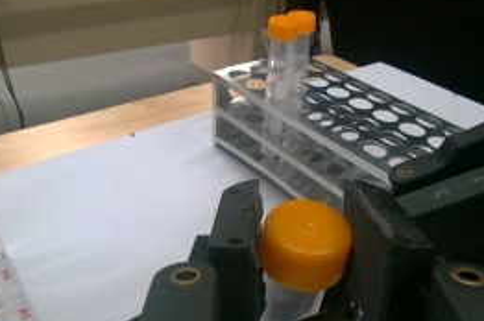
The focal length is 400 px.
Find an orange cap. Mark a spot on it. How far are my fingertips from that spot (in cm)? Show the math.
Where the fingertips would meet: pixel (295, 215), depth ≈ 11.2 cm
Orange cap: pixel (307, 238), depth ≈ 9.1 cm
Forward = object depth − fingertip depth = 9.1 − 11.2 = -2.1 cm
Right of the fingertips ≈ 0.1 cm
Down from the fingertips ≈ 0.5 cm
Distance = √(forward² + right² + down²) = √((-2.1)² + 0.1² + 0.5²) = 2.2 cm
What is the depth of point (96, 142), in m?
0.407
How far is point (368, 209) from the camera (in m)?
0.087
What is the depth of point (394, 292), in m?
0.073
